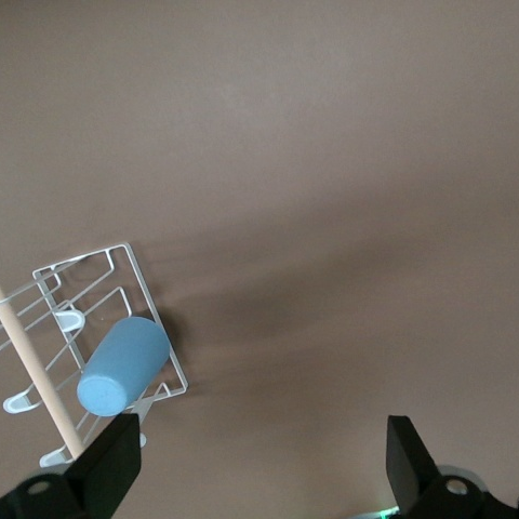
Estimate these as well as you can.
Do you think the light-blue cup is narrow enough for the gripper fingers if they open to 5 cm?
nope
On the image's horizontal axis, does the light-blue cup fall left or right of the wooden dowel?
right
